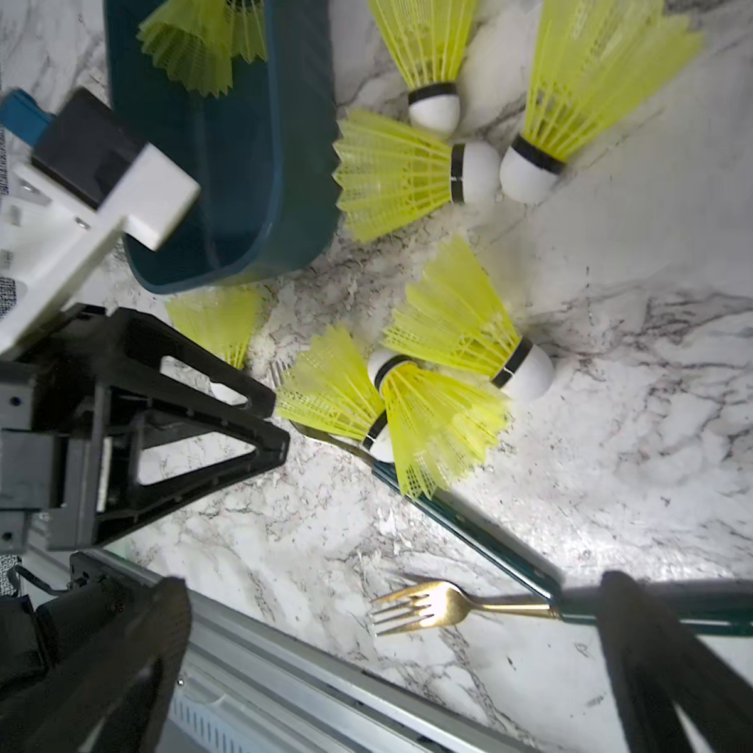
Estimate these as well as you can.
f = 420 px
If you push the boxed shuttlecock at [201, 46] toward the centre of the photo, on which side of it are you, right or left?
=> left
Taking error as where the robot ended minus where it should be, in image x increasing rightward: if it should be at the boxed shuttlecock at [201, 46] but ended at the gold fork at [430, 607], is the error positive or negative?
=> positive
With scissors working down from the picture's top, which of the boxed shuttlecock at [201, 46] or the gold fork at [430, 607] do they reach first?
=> the boxed shuttlecock
